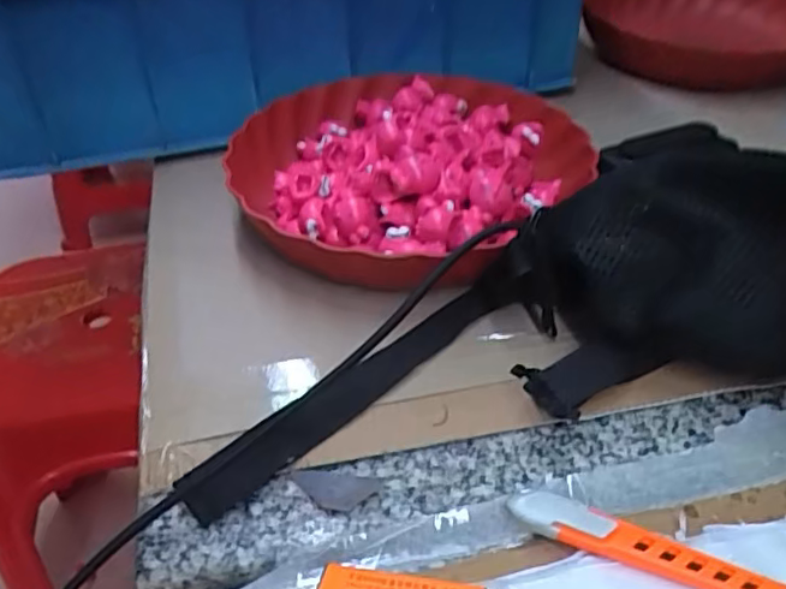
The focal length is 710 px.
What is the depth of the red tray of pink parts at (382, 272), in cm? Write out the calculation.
Opposite edges: (225, 175), (595, 175)
True size ≈ 26.1 cm
Size in the image = 595 − 225 = 370 px
Distance from the camera = focal length × true size ÷ size in the image = 710 × 26.1 ÷ 370 = 50.1 cm
